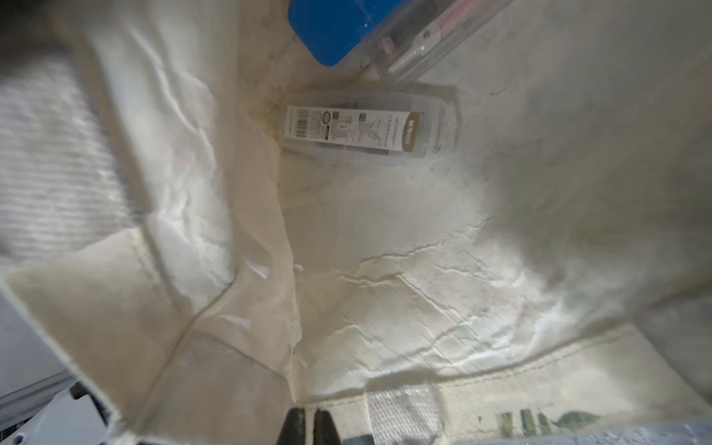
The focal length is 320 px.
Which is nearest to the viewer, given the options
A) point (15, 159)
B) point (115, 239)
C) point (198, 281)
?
point (15, 159)

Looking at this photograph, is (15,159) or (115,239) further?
(115,239)

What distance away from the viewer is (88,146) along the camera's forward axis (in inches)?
2.35

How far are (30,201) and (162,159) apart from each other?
0.027 metres

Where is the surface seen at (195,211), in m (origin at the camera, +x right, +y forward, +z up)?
(-0.046, 0.086, 0.003)

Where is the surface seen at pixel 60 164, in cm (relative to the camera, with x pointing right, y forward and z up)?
(-5.9, 5.8, 1.1)

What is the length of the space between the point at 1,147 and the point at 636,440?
12.77 inches

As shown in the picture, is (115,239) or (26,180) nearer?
(26,180)

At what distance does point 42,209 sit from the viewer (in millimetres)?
58

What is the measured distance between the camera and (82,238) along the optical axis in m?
0.067

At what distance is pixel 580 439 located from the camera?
23.0 cm

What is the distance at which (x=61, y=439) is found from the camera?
0.187 m

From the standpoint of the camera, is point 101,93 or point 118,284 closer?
point 101,93

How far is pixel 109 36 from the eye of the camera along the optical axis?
57mm

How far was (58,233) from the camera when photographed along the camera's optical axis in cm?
6.2

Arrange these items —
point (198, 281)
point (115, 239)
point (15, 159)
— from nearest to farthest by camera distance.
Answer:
point (15, 159) < point (115, 239) < point (198, 281)

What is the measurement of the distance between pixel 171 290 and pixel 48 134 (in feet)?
0.174

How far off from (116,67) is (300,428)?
8.7cm

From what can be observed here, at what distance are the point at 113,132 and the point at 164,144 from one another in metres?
0.011

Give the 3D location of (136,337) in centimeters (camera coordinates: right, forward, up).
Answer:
(-6.6, 8.6, -3.2)

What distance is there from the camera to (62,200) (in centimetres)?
6.0

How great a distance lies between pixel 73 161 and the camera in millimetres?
59

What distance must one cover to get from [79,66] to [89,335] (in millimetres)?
62
